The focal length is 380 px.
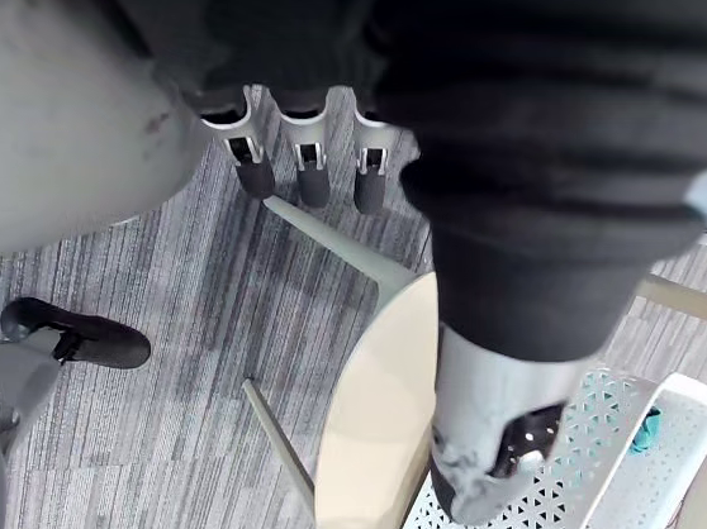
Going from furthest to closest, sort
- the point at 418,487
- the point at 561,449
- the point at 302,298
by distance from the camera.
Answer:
1. the point at 302,298
2. the point at 418,487
3. the point at 561,449

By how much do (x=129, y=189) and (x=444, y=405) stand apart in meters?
0.105

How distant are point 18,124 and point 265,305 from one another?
0.630 meters

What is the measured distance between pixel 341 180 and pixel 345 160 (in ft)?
0.115

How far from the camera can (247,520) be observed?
0.806 m

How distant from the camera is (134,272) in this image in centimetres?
58.1

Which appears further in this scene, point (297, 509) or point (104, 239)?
point (297, 509)

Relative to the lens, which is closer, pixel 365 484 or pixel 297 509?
pixel 365 484

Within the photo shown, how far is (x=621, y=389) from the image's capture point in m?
0.273

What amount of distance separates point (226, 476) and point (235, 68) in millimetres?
859

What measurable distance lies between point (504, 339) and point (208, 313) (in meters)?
0.652

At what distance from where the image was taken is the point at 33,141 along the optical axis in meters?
0.082

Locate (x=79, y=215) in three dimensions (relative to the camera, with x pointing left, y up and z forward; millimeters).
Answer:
(78, 14, 109)

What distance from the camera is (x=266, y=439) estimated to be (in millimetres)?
772

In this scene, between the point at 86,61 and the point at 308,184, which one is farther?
the point at 308,184

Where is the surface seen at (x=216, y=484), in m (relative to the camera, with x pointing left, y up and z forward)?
(0.279, -0.444, 0.747)

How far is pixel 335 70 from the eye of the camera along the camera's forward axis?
67mm

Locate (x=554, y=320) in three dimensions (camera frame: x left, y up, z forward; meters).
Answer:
(-0.031, -0.009, 0.059)

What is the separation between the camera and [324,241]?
0.450 m

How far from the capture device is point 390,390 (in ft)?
1.002

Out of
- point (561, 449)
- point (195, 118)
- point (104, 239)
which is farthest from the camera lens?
point (104, 239)

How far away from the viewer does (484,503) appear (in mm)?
88

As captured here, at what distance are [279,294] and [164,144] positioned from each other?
600 millimetres
